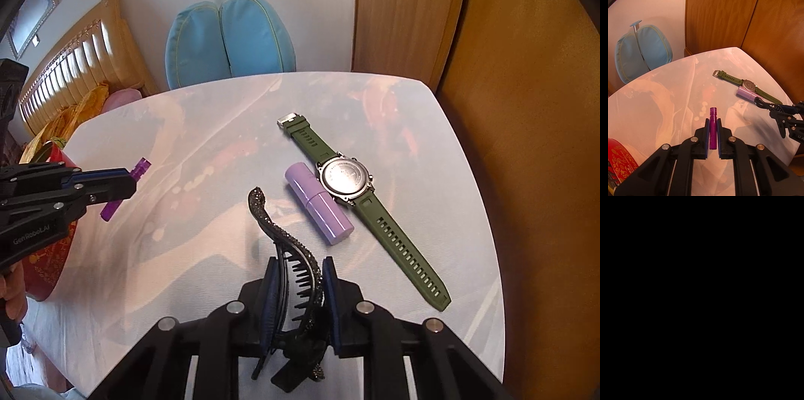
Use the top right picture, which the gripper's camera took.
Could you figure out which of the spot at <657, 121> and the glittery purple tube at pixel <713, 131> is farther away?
the spot at <657, 121>

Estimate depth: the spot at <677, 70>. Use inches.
about 10.6 inches

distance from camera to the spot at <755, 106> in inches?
about 8.9 inches

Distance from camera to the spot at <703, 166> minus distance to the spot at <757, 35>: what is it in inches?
about -5.6 inches

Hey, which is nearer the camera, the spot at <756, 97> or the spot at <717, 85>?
the spot at <756, 97>

